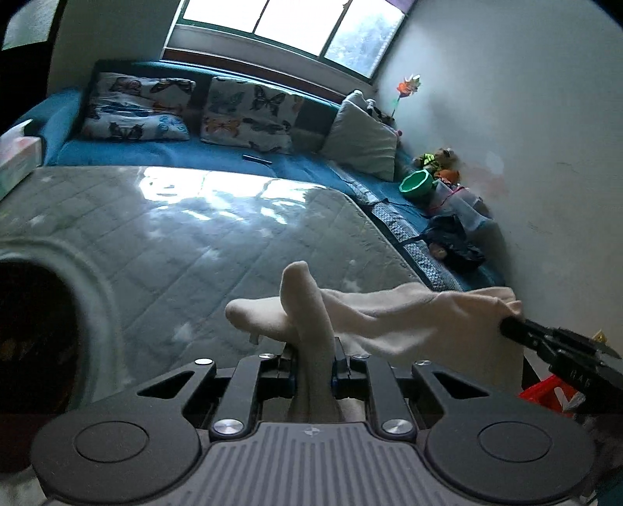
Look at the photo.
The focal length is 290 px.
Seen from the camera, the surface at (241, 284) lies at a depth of 0.32 meters.
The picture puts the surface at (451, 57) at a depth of 1.77 meters.
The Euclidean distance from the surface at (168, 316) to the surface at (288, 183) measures 0.39 meters.
